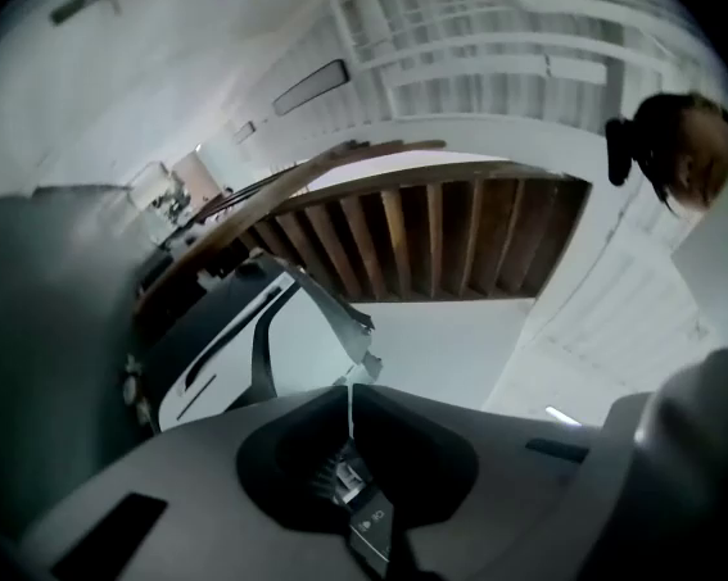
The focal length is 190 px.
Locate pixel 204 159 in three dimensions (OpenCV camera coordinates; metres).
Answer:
(-3.961, -3.334, 3.426)

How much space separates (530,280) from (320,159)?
236.2 cm

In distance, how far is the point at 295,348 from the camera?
1.989 ft

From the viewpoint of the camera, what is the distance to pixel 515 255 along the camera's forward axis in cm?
147.4

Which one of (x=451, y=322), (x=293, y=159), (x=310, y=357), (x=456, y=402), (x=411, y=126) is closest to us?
(x=310, y=357)

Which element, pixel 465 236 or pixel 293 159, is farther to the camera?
pixel 293 159

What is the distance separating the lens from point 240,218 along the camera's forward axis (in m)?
1.307

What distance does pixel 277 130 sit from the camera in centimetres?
258.1

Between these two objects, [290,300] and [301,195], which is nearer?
[290,300]

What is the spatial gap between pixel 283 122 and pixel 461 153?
2.871 m

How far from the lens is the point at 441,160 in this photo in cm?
126.5

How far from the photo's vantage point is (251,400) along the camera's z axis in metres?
0.487

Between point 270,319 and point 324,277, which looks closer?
point 270,319

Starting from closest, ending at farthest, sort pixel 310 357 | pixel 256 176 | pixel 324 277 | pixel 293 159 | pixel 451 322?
pixel 310 357
pixel 451 322
pixel 324 277
pixel 293 159
pixel 256 176

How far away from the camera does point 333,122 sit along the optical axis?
1.925 meters

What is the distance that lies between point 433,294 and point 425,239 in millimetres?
707

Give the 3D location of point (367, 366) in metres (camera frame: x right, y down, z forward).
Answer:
(0.032, 0.544, 1.348)

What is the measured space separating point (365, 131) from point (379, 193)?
1236 mm

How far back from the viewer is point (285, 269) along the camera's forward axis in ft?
2.471

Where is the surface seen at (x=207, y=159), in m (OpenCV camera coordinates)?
(-3.907, -3.342, 3.466)

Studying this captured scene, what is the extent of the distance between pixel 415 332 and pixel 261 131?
4.446 m

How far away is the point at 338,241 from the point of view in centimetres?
170.1

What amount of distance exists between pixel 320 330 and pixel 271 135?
13.201 feet
